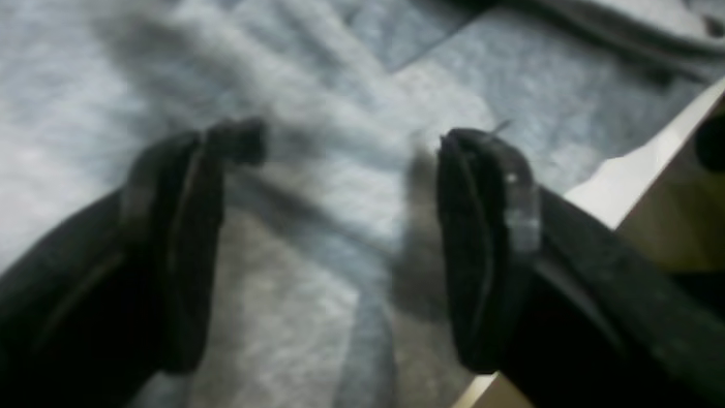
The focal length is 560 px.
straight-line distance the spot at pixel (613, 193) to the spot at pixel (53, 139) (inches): 6
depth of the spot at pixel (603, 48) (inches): 6
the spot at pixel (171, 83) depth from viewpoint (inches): 5
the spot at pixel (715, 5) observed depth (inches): 7
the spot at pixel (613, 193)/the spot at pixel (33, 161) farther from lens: spot at pixel (613, 193)
